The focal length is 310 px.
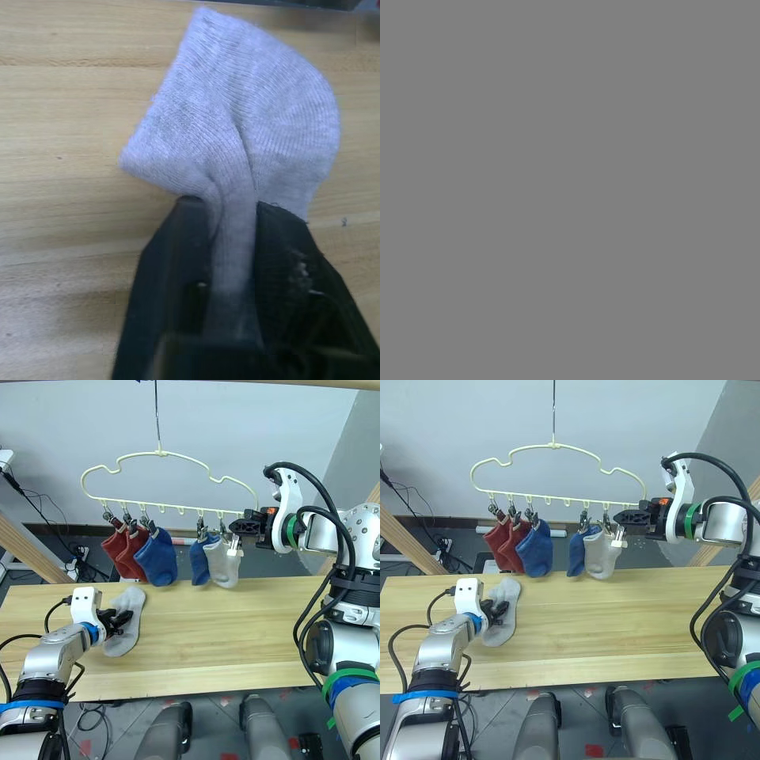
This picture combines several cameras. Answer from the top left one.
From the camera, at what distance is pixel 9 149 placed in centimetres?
11.8

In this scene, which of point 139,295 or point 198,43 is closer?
point 139,295

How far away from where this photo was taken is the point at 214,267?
0.085 m

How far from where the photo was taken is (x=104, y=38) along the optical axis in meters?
0.137

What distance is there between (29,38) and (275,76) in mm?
102

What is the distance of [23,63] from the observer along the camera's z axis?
12.8 cm

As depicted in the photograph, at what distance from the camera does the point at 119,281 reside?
0.352 ft

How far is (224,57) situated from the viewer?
109mm

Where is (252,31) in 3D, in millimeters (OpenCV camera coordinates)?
(23, -58, 112)

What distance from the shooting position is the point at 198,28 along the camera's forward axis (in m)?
0.113

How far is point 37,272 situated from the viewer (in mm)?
105

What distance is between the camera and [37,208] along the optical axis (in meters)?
0.113

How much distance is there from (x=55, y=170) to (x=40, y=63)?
4.8cm

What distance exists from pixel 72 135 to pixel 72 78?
0.026m

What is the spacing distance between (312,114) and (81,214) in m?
0.089

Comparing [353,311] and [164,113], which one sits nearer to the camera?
[353,311]

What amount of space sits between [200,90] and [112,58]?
0.053 meters

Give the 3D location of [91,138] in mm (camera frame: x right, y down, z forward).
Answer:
(-38, -20, 123)

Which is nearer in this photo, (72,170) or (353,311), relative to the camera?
(353,311)

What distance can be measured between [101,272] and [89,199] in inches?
1.03

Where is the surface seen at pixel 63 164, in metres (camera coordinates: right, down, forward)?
(-0.048, -0.010, 0.119)
